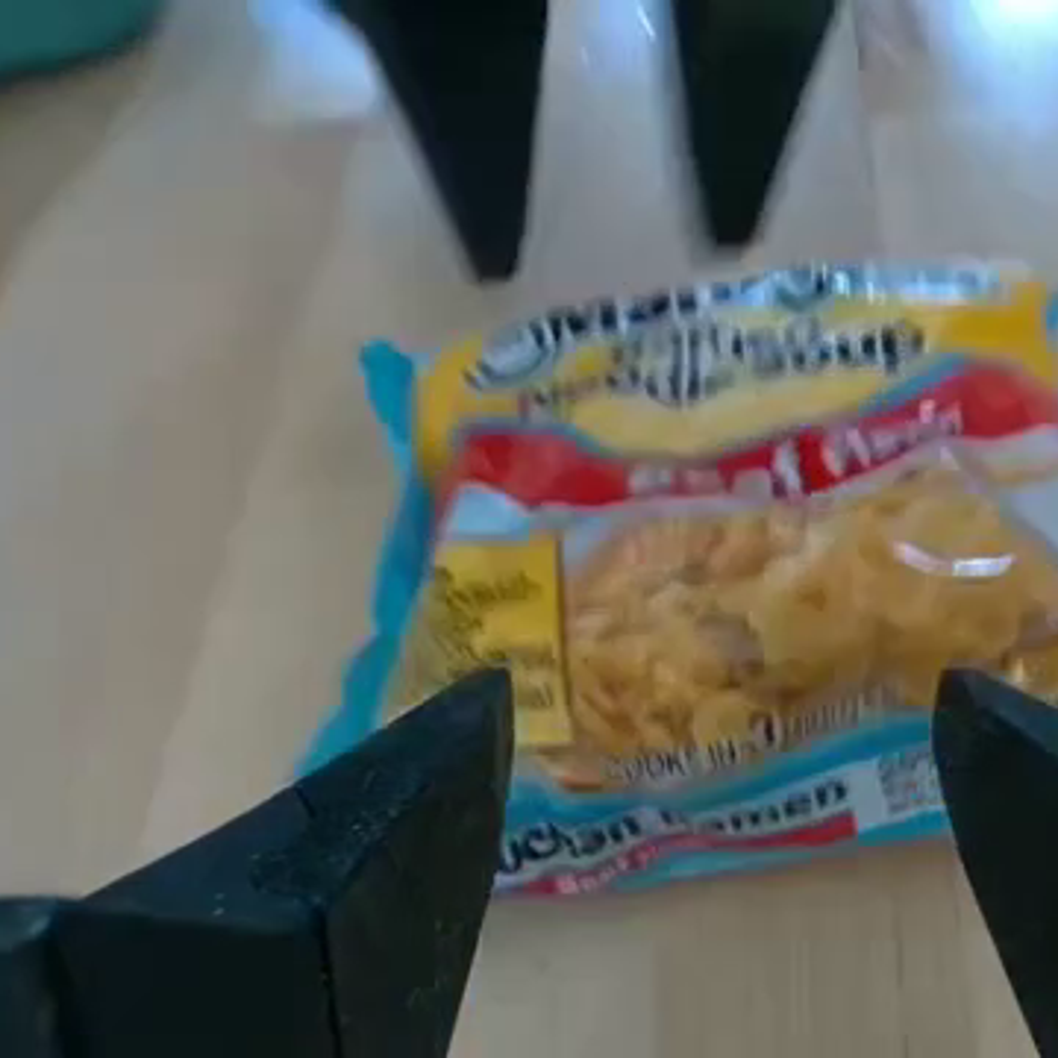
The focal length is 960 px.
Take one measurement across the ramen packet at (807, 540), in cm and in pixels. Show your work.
Actual span ≈ 9.9 cm
Opposite edges: (777, 270), (842, 846)
Apparent span = √((842 - 777)² + (846 - 270)²) = 580 px
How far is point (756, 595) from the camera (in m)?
0.139
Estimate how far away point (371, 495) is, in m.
0.206
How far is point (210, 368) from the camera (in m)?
0.233
